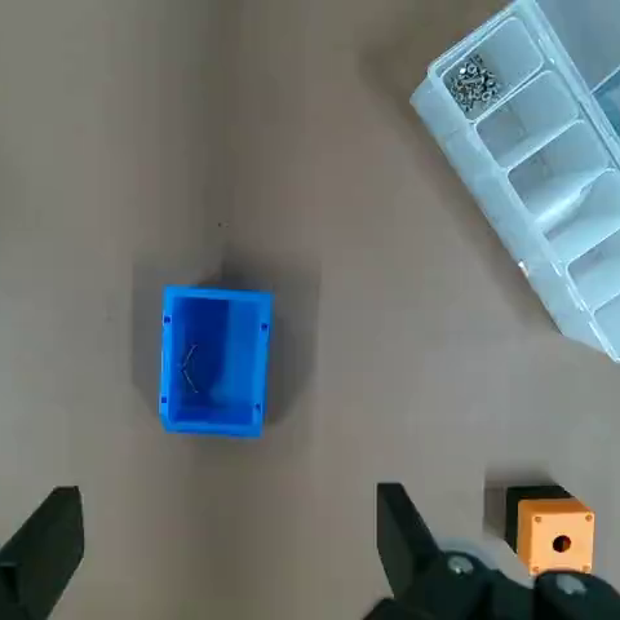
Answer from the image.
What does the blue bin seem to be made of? Plastic
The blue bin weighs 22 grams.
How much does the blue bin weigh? The blue bin weighs 22 grams.
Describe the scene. A small blue bin with a thin bent piece inside sits on a plain brownish-grey surface. A clear compartment organizer with small metal parts in one section is at the upper right, and an orange and black block with a round hole is at the lower right. Black gripper parts show along the bottom edge.
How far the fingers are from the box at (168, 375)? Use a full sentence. The straight-line distance between the gripper tips and the box at (168, 375) is 391 millimetres.
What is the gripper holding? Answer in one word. Nothing
